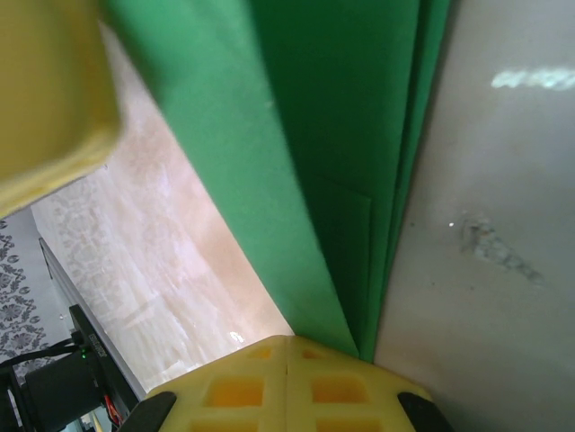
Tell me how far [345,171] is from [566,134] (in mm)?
31

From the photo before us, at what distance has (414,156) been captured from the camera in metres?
0.054

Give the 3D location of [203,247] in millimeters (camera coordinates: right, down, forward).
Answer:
(-28, 9, 119)

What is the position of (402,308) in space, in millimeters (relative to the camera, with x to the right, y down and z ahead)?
(21, 16, 64)

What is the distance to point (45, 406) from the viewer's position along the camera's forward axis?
1.055 ft

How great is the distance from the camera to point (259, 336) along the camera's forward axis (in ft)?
0.353

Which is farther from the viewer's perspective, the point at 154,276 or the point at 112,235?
the point at 112,235

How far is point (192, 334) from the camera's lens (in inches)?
5.93

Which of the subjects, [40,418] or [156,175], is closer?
[156,175]

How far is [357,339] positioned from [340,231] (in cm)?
2.5

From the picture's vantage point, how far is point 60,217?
33.3 cm

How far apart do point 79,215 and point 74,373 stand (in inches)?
7.14

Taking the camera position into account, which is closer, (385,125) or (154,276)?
(385,125)

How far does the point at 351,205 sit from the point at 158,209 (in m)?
0.099

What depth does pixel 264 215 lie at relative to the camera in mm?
82

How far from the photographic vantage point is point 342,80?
0.183 feet

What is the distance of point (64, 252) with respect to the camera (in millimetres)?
378
